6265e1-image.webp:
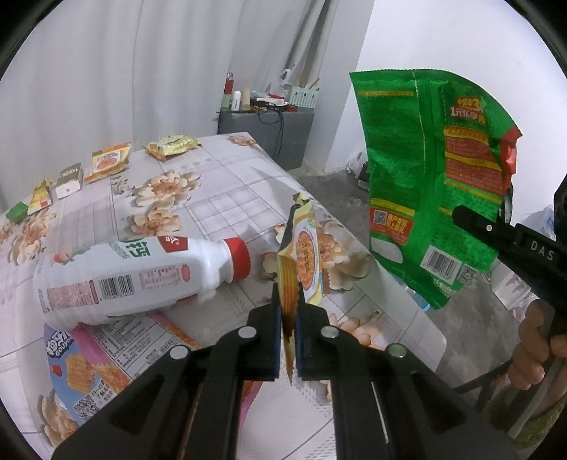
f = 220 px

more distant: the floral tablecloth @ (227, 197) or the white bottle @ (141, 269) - the floral tablecloth
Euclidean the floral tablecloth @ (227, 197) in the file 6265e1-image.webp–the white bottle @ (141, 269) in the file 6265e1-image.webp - 17.6 centimetres
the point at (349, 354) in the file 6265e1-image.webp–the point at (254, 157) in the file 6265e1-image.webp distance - 37.5 centimetres
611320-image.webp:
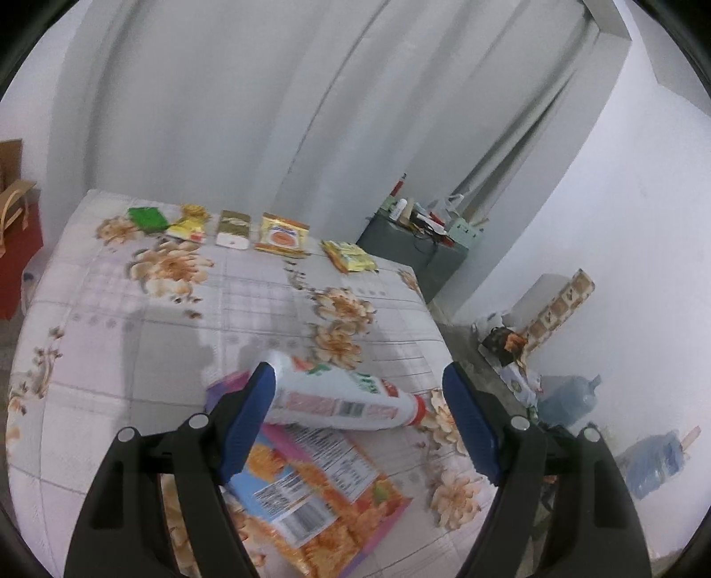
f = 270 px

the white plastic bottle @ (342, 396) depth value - 22.4 centimetres
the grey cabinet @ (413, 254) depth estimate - 120.3 centimetres
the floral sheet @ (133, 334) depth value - 21.9 centimetres
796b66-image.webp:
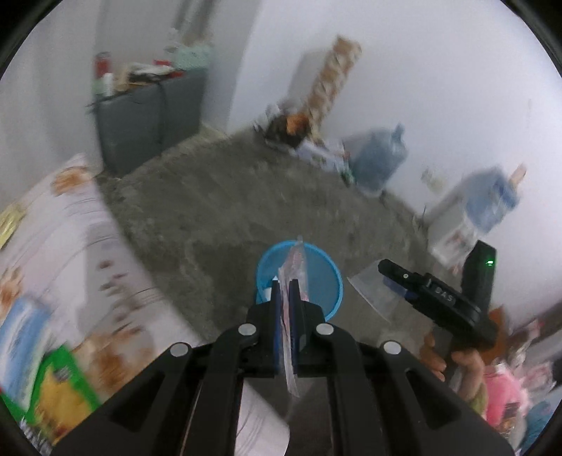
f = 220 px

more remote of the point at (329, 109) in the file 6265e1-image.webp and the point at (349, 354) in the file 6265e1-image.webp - the point at (329, 109) in the file 6265e1-image.webp
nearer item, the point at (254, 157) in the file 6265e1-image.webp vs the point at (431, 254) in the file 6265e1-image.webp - the point at (431, 254) in the file 6265e1-image.webp
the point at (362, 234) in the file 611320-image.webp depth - 121.8 centimetres
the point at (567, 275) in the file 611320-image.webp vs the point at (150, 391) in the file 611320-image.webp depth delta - 124.0 centimetres
